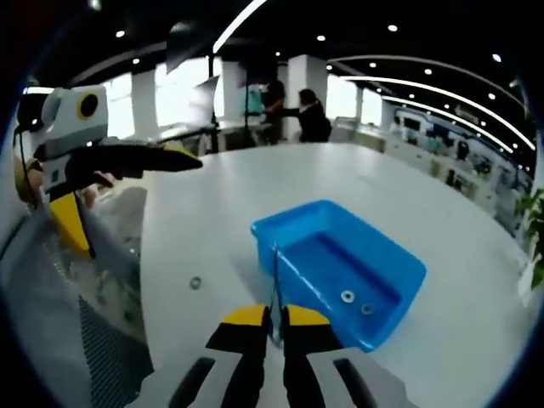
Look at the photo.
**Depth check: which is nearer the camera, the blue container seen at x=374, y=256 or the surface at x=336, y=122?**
blue container seen at x=374, y=256

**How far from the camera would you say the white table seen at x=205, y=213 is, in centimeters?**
30.8

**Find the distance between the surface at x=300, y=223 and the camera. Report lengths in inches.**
9.2

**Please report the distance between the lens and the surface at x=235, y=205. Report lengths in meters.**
0.335

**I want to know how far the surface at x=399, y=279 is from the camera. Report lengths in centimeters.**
16.2

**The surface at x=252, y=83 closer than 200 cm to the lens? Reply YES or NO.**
YES.

